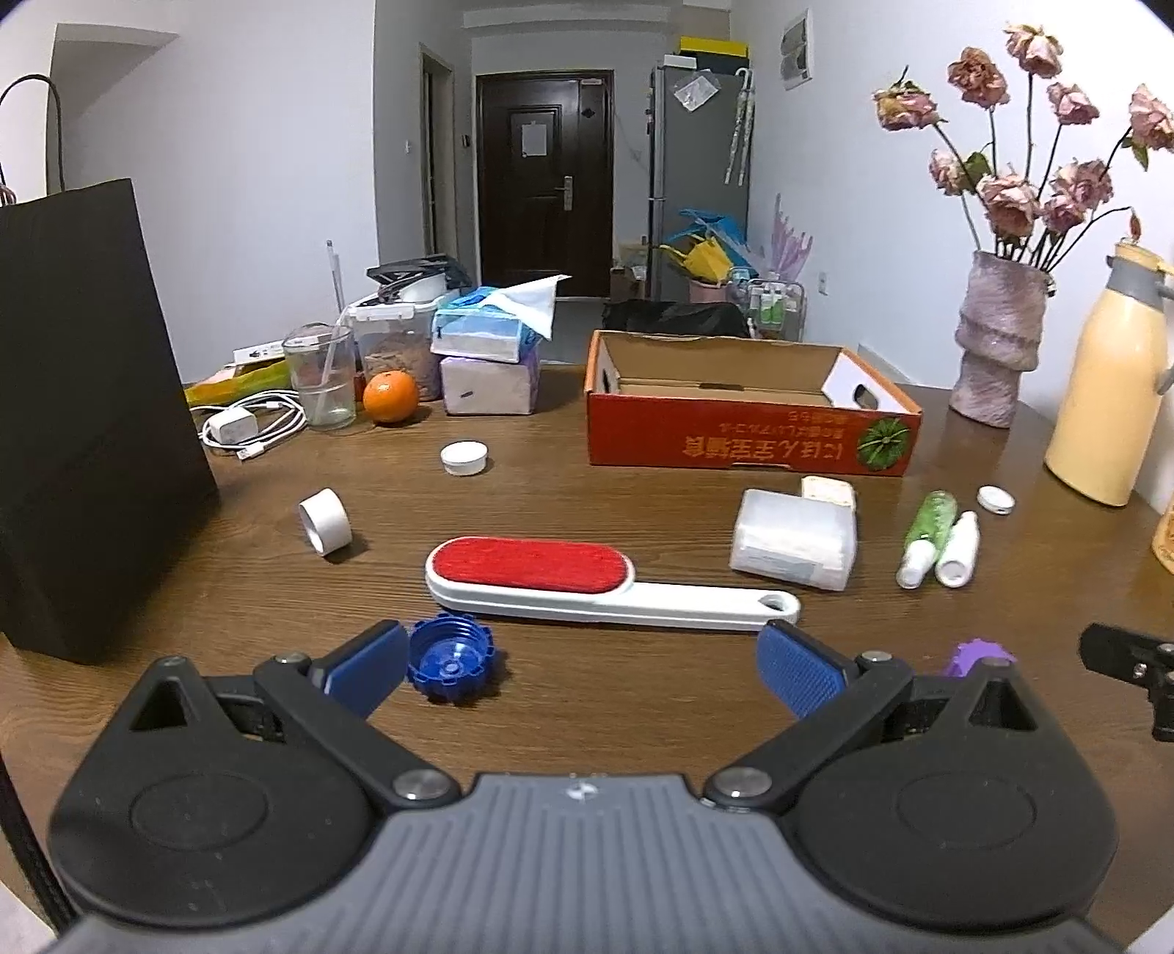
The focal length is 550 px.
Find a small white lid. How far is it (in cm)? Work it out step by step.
Location: (462, 459)
Edges: (441, 458), (486, 458)
Apparent span = 486 - 441 = 45 px
Actual span ≈ 4.1 cm
Depth = focal length × actual span / apparent span = 550 × 4.1 / 45 = 50.1 cm
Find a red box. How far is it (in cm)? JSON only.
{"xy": [666, 402], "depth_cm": 46.1}
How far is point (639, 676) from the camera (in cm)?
29.2
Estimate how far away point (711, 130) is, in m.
2.50
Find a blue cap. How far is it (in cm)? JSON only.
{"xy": [450, 650], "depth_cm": 29.6}
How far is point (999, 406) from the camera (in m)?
0.60
